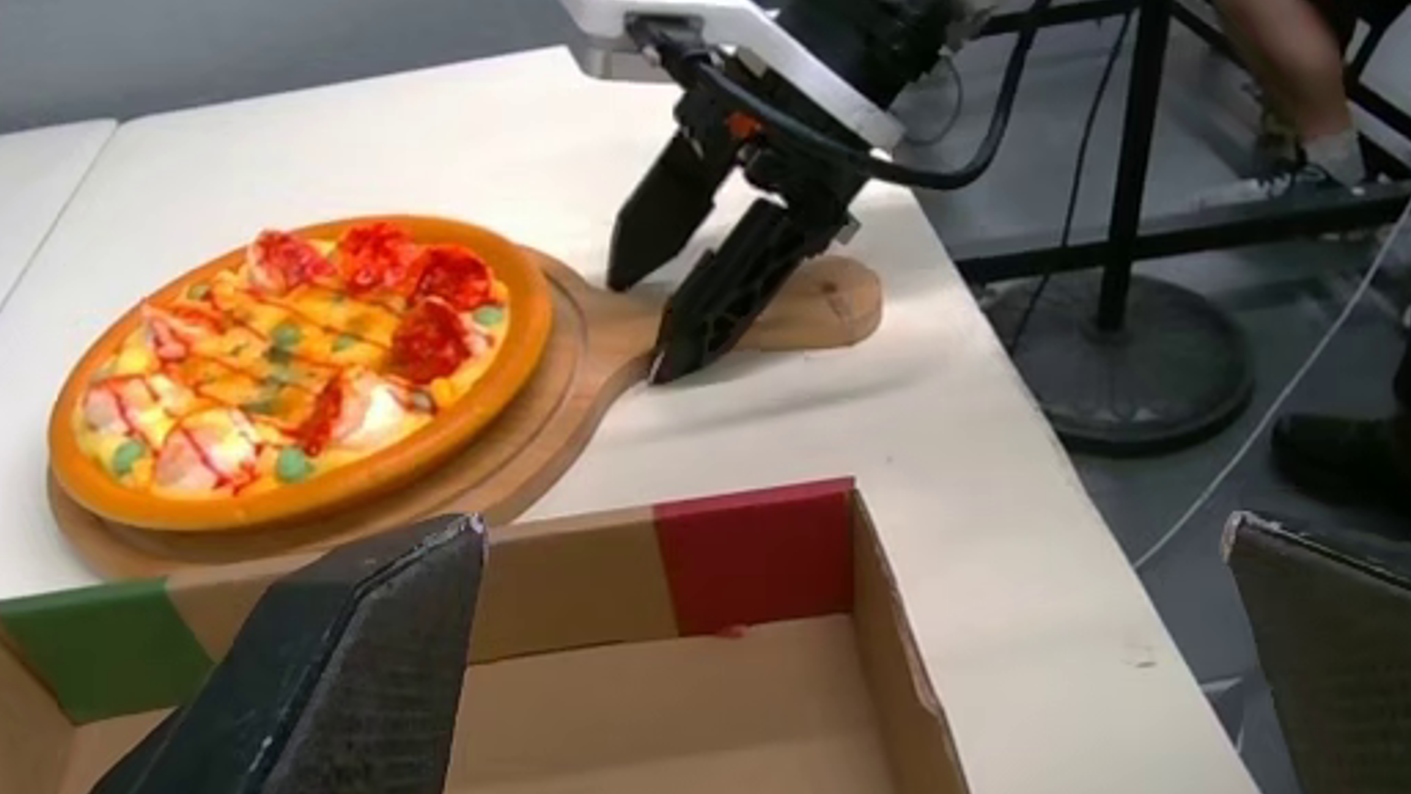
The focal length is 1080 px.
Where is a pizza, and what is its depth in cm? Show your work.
Position in the image: (295, 364)
Opposite edges: (67, 486), (517, 250)
Apparent size = sqrt((517 - 67)^2 + (486 - 250)^2) = 508 px
True size: about 16.1 cm
Distance from the camera = focal length * true size / apparent size = 1080 * 16.1 / 508 = 34.2 cm
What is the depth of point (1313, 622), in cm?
8.7
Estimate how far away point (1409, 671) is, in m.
0.074
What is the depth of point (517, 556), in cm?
26.5
